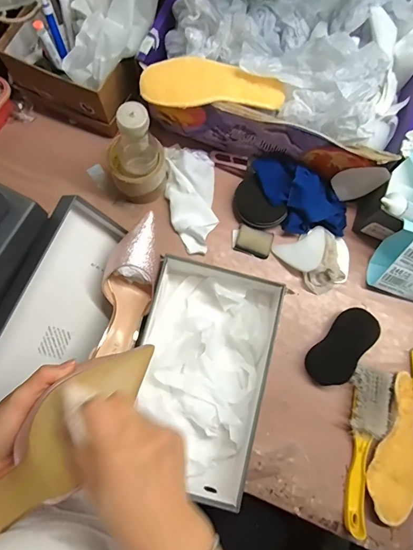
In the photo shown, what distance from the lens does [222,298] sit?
22.16 inches

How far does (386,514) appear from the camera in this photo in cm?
52.8

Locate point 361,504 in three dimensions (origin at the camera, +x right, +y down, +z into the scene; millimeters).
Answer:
(221, 328, 535)

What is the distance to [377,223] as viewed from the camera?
0.576 m

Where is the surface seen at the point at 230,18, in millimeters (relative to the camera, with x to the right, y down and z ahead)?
(35, -388, 558)

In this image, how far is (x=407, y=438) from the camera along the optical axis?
1.818 ft

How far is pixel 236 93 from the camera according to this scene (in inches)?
21.06

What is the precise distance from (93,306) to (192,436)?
242mm

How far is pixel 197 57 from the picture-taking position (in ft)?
1.755

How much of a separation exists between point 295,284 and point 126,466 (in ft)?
1.410

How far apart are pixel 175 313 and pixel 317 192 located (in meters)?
0.296

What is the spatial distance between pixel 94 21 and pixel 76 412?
1.725 feet

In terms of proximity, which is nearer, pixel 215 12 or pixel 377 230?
pixel 215 12

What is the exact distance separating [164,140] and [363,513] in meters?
0.674

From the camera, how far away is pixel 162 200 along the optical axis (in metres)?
0.635

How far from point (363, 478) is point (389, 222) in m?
0.377

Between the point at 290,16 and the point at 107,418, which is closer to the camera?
the point at 107,418

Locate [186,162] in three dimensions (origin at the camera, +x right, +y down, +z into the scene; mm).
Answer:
(-34, -185, 608)

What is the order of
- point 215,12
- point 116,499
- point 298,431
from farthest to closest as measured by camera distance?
point 298,431
point 215,12
point 116,499

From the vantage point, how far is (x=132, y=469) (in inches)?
10.22

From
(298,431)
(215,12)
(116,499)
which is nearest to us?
(116,499)

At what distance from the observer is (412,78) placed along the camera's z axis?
1.881 feet

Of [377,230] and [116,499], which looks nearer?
[116,499]
